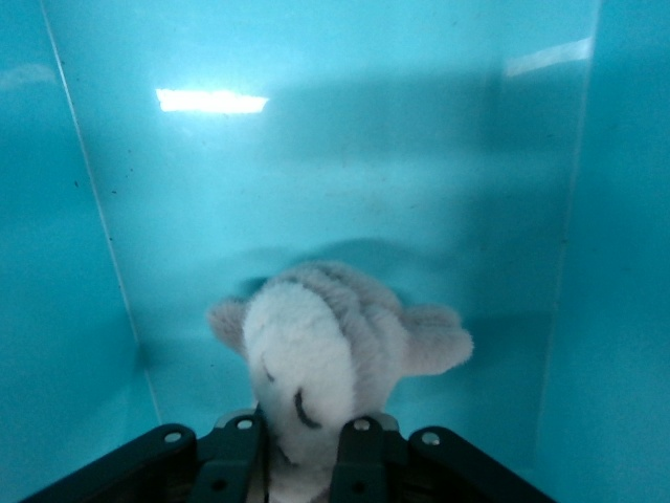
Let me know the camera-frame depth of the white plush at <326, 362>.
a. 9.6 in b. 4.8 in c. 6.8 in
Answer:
b
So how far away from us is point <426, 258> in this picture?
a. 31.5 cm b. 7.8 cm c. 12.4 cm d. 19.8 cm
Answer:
d
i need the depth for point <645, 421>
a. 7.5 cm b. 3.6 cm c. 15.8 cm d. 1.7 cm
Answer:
c
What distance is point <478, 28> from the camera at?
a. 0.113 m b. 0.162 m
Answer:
b
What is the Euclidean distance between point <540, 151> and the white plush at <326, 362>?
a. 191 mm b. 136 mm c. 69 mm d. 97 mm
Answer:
b
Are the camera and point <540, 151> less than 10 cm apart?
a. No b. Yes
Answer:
a
